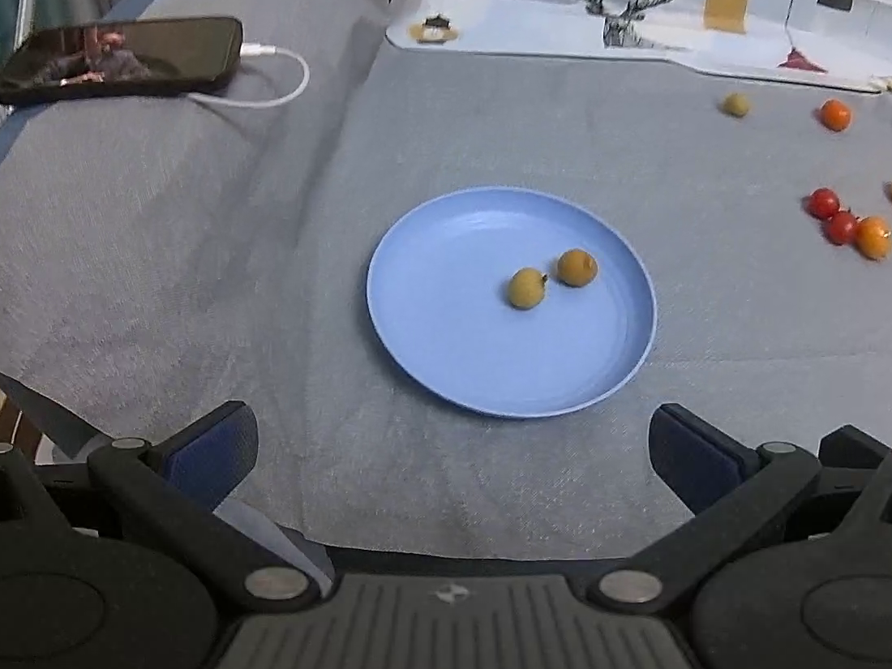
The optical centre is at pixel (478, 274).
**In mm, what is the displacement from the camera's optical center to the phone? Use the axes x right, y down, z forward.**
-168, -127, 329

